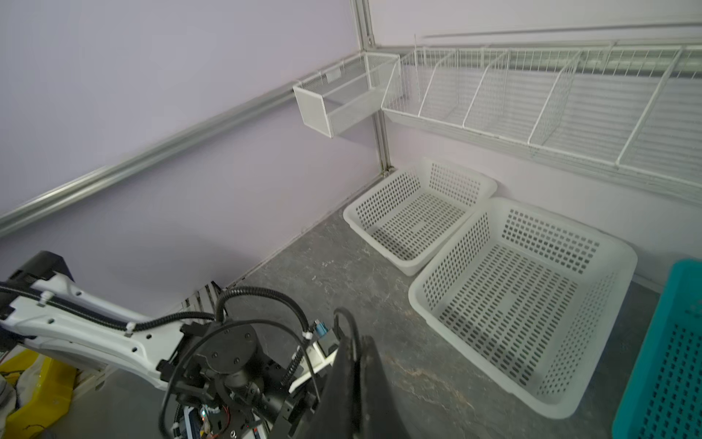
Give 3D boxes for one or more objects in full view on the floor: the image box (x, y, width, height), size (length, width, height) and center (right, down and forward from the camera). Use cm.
- white plastic basket: [409, 198, 228, 221], [35.2, 26.5, 10.8], [31.7, 13.1, 48.6] cm

